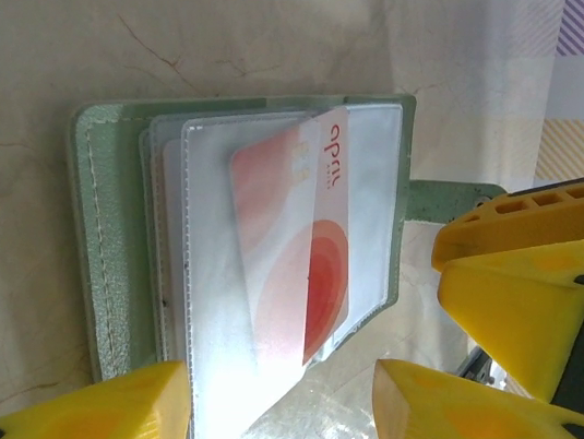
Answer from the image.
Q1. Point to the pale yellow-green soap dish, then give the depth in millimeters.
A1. Pale yellow-green soap dish not visible

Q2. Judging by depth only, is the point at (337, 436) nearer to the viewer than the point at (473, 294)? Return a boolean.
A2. False

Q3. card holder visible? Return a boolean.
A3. True

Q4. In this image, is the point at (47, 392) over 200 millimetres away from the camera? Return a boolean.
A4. False

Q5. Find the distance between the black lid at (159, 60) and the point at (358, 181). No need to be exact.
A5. Can't see any black lid

